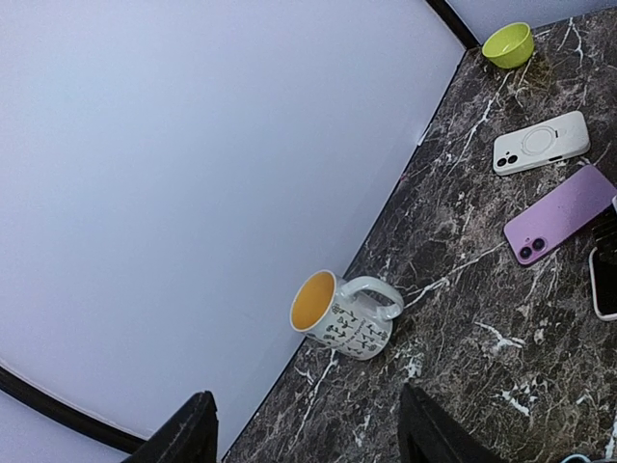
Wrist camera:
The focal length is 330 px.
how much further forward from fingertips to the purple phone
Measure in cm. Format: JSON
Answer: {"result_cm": 22.4}
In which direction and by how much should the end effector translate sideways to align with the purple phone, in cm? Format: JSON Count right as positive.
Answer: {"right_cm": 27.6}
